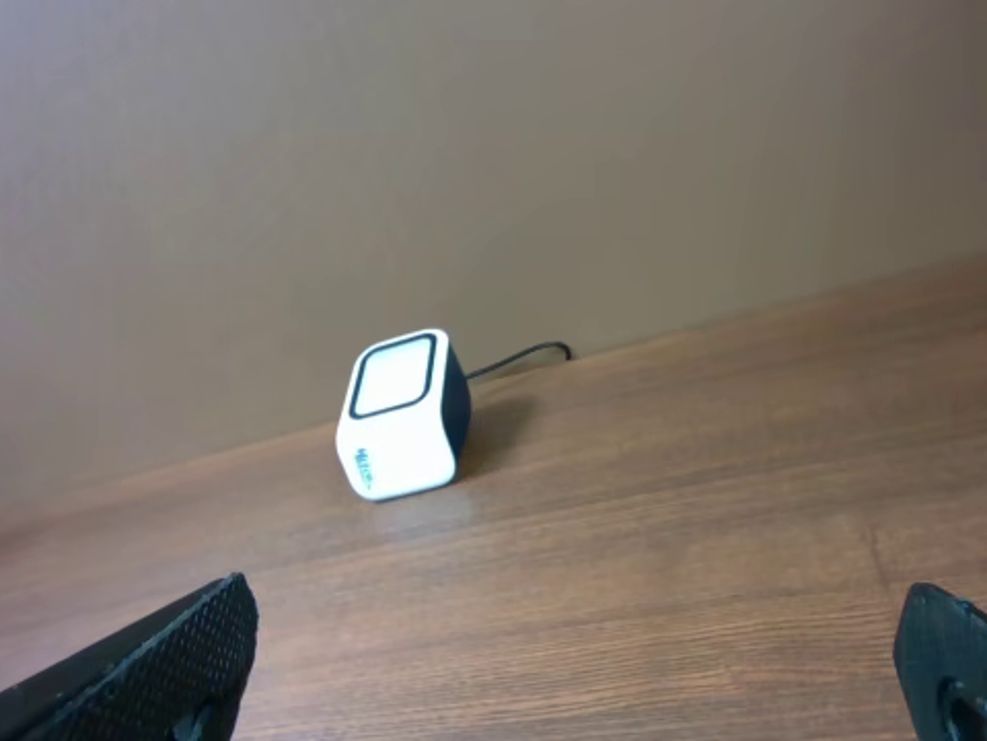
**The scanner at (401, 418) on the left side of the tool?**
Yes

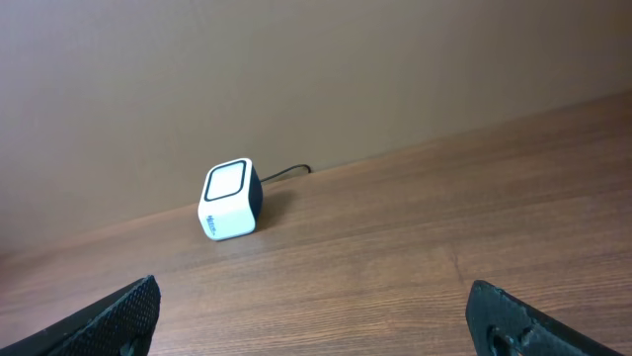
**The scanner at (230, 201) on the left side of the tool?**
Yes

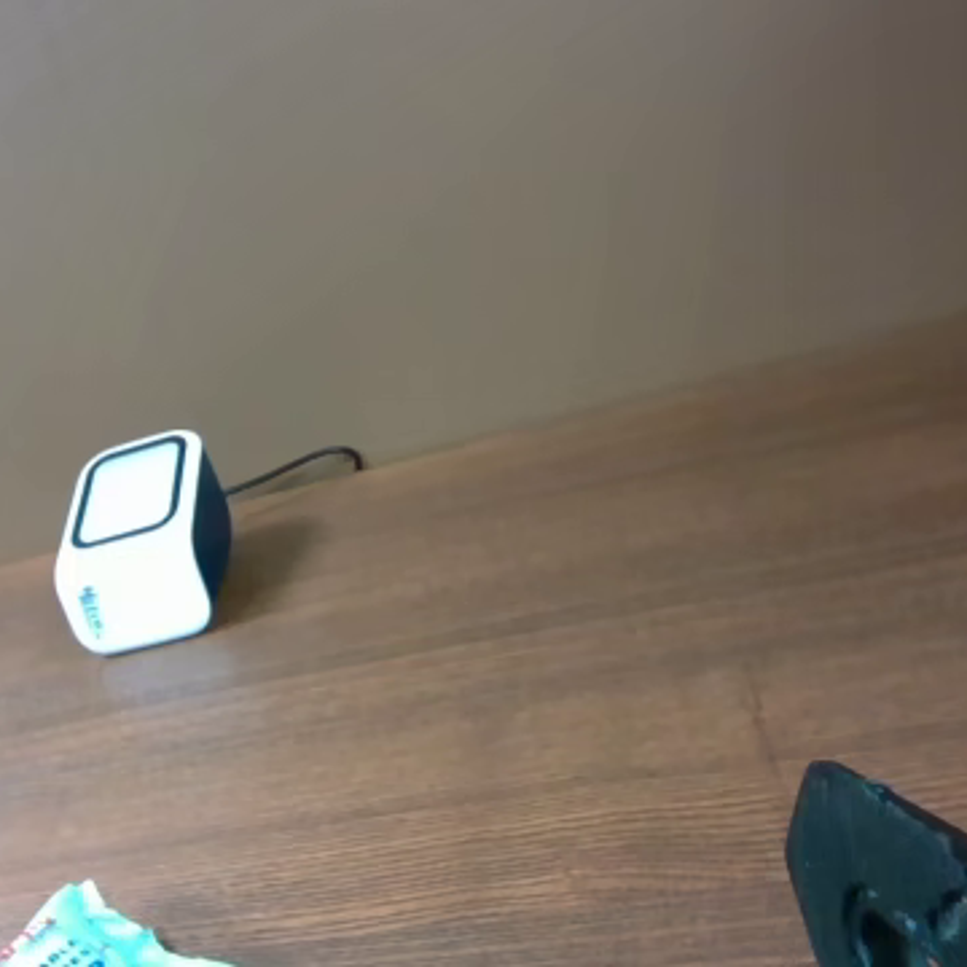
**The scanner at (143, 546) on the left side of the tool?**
Yes

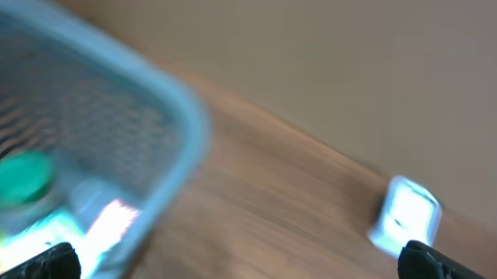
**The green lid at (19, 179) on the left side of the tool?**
Yes

